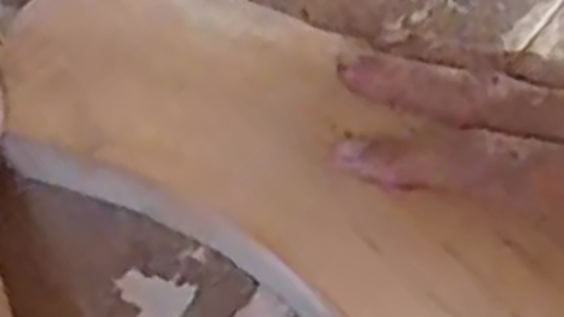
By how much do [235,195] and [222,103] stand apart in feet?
0.134

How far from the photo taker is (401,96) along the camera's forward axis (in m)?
0.379

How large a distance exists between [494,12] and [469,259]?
0.143 meters

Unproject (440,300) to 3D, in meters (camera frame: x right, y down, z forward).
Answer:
(0.051, 0.045, 0.342)

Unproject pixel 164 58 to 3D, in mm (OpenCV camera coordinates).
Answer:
(-44, -38, 412)

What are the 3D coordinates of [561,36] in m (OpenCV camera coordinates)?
(0.117, -0.051, 0.451)

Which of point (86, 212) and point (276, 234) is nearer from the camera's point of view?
point (276, 234)

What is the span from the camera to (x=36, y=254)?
39.5 cm

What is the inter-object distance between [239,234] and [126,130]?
0.202 feet

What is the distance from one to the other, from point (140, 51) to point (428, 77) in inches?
4.42

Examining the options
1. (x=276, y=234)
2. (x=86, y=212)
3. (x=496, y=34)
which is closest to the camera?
(x=276, y=234)

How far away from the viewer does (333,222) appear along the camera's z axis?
1.180 feet

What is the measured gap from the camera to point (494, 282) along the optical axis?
0.342 meters

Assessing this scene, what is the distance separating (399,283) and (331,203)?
3.7 centimetres

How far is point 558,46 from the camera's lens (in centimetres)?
44.9

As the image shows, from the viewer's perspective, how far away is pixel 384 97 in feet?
1.254

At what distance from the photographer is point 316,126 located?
385 mm

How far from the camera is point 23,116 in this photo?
405mm

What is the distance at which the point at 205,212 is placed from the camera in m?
0.378

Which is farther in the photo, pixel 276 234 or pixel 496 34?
pixel 496 34

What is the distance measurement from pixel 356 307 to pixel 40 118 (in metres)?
0.142

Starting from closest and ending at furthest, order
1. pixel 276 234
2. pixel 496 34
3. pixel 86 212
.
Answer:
pixel 276 234
pixel 86 212
pixel 496 34
